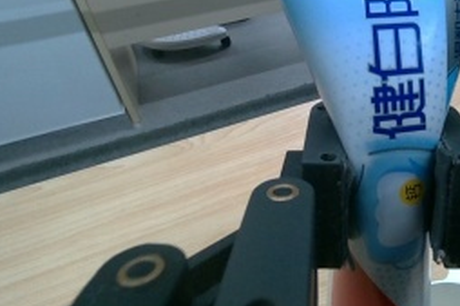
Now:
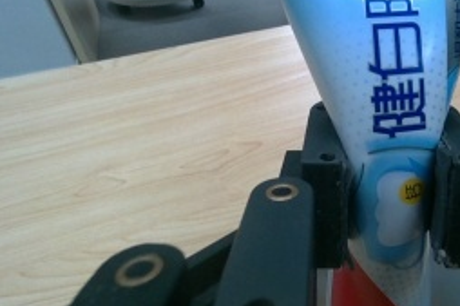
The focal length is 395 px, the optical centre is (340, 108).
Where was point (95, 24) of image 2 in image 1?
[134, 70]
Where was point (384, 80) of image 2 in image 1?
moved
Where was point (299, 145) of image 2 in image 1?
hidden
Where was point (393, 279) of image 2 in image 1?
moved
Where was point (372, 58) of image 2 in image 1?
moved
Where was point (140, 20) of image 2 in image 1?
[173, 63]
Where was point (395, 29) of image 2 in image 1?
moved
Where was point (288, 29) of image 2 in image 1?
hidden
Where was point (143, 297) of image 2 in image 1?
on the gripper
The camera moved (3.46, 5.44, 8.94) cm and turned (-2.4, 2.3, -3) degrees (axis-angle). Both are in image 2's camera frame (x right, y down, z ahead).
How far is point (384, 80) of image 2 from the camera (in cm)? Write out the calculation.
In image 1: it moved, so can't triangulate
Estimated depth: about 8.0 cm
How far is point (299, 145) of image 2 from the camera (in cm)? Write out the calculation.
In image 1: hidden, so can't triangulate
Estimated depth: about 30.7 cm
